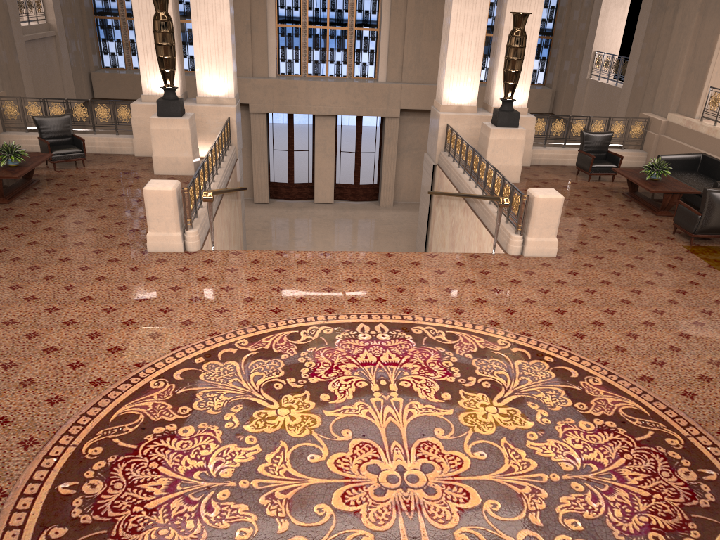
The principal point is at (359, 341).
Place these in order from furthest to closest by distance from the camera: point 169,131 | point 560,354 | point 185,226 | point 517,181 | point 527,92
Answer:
point 527,92 → point 517,181 → point 169,131 → point 185,226 → point 560,354

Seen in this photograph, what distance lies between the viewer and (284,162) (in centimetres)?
1934

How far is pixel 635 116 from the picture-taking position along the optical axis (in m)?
14.3

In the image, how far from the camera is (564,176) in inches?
477

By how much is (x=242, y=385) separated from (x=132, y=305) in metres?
1.98

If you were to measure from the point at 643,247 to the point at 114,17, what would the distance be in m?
16.0

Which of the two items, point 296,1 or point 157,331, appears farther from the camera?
point 296,1

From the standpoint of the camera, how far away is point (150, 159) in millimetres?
11838

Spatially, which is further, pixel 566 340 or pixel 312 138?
pixel 312 138

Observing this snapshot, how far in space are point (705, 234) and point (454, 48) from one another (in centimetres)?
594

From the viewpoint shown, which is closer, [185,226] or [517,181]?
[185,226]

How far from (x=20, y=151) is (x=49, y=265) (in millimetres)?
3222

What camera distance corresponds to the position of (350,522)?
3.97m

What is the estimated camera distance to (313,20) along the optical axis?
17.9 metres

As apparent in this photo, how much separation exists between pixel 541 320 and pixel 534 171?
6807 mm

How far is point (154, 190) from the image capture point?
7.45 m

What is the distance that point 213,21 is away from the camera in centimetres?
1128

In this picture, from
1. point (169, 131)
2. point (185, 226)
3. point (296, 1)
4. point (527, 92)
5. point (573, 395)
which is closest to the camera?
point (573, 395)

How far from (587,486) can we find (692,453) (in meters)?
1.02

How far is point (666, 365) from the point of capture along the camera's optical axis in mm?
5886

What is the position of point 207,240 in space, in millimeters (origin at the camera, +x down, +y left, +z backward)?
(-1347, 2053, -8317)

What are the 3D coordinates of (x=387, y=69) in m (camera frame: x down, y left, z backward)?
(-7.97, -0.79, -18.17)

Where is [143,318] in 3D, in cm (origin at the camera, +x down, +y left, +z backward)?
(-23, 218, -625)
